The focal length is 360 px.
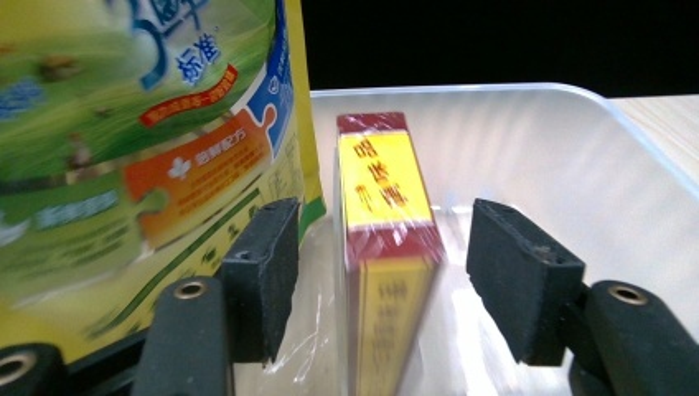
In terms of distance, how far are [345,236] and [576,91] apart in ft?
0.570

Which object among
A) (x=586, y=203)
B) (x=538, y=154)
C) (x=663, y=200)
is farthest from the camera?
(x=538, y=154)

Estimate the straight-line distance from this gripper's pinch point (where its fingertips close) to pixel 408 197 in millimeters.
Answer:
21

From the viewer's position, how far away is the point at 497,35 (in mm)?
667

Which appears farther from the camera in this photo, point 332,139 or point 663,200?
point 332,139

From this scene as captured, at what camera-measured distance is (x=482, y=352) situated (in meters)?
0.190

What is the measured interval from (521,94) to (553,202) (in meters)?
0.074

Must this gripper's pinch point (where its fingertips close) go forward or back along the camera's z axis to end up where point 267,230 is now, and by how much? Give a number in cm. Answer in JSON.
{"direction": "back", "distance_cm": 3.0}

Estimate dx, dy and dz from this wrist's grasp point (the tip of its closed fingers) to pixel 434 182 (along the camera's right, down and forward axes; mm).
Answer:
(48, -17, 126)

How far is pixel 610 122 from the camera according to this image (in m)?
0.181

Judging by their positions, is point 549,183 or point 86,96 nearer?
point 86,96

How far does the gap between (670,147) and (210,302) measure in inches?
15.45

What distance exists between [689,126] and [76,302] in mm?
459

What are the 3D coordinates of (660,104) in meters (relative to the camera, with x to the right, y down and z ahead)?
(0.305, -0.091, 0.349)

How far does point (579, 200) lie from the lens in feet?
0.671

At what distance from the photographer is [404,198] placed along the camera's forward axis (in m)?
0.093

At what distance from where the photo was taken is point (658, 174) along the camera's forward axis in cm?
15.8

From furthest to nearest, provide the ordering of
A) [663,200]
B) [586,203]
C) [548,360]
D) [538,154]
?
[538,154]
[586,203]
[663,200]
[548,360]

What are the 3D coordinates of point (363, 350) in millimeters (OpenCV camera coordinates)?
(4, 45, 106)

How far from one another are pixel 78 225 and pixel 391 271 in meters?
0.080

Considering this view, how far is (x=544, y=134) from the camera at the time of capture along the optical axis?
21.1 cm

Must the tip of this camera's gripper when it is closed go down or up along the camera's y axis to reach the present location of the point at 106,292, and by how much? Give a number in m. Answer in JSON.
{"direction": "down", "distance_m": 0.021}

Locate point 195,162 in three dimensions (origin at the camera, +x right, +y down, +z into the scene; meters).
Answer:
(-0.050, -0.012, 0.117)

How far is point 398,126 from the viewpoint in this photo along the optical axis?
0.372 ft

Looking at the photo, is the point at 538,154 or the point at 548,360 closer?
the point at 548,360

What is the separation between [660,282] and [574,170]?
7.2 cm

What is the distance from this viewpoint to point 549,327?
0.073 metres
